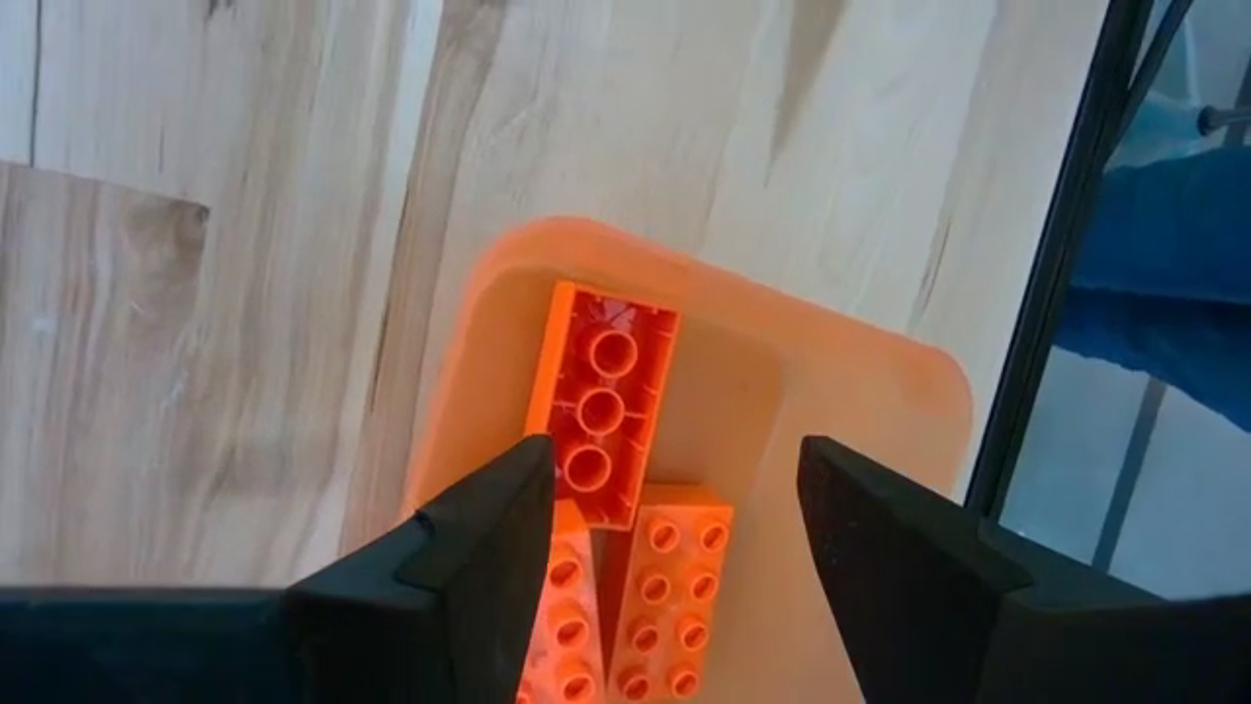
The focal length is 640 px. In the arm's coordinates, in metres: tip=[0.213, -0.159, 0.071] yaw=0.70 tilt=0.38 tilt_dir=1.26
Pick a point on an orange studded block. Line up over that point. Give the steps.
Orange studded block: at (610, 335)
Going straight down, the gripper lands at: (592, 397)
Error right in the image ≈ 0.006 m
Error up in the image ≈ 0.016 m
Image right, in the arm's axes = (cos(yaw), sin(yaw)) = (cos(0.70), sin(0.70)) = (0.765, 0.644)
Image up, in the arm's axes = (-sin(yaw), cos(yaw)) = (-0.644, 0.765)
Move = error right * image right + error up * image up = 0.006 * (0.765, 0.644) + 0.016 * (-0.644, 0.765) = (-0.006, 0.016) m
Goal = tip + move = (0.213, -0.159) + (-0.006, 0.016) = (0.207, -0.143) m
Distance to move = sqrt((-0.006)^2 + 0.016^2) = 0.017 m
Already lined up (within 0.02 m)? 0.017 < 0.02, so yes
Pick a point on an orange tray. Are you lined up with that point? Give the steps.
Orange tray: at (788, 372)
Going straight down, the gripper lands at: (592, 397)
Error right in the image ≈ 0.080 m
Error up in the image ≈ -0.003 m
Image right, in the arm's axes = (cos(yaw), sin(yaw)) = (cos(0.70), sin(0.70)) = (0.765, 0.644)
Image up, in the arm's axes = (-sin(yaw), cos(yaw)) = (-0.644, 0.765)
Move = error right * image right + error up * image up = 0.080 * (0.765, 0.644) + (-0.003) * (-0.644, 0.765) = (0.063, 0.049) m
Goal = tip + move = (0.213, -0.159) + (0.063, 0.049) = (0.276, -0.110) m
Distance to move = sqrt(0.063^2 + 0.049^2) = 0.080 m
Lined up (within 0.02 m)? 0.080 >= 0.02, so no
